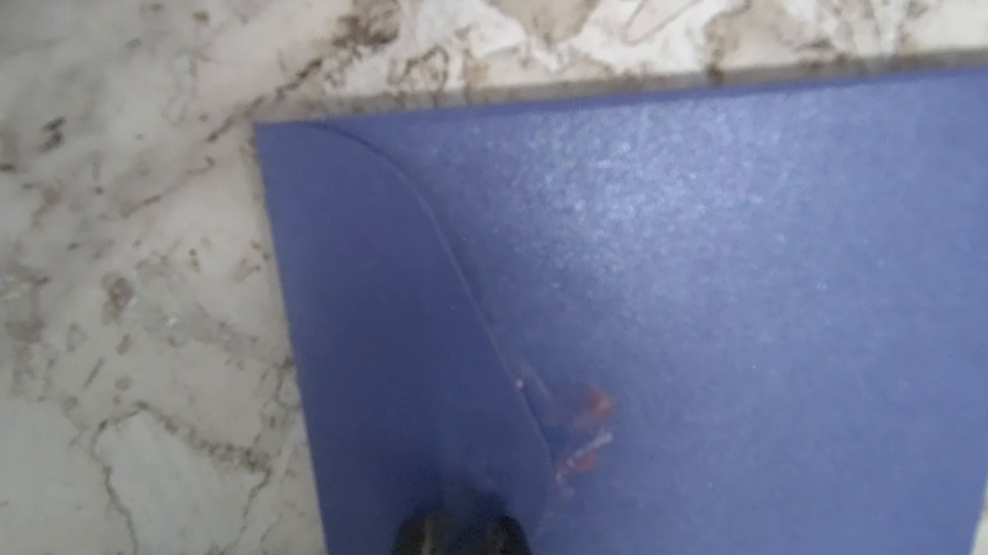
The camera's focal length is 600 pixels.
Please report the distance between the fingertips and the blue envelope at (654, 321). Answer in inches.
1.8 in
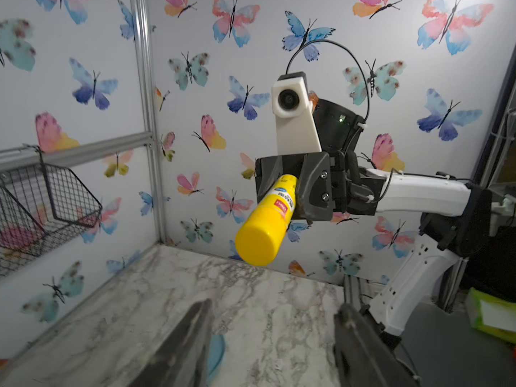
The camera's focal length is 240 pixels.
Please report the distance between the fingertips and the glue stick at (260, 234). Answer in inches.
1.5 in
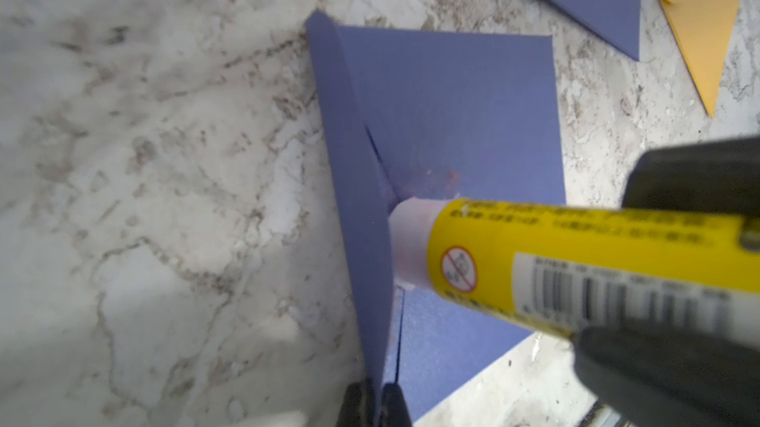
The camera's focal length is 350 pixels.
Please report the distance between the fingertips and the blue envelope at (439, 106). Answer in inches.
3.2 in
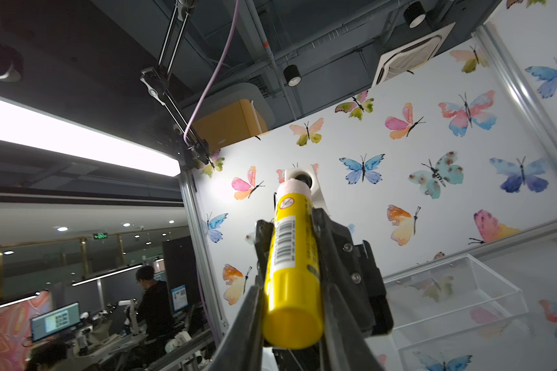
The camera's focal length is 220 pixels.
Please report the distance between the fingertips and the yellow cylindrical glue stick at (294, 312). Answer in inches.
0.8 in
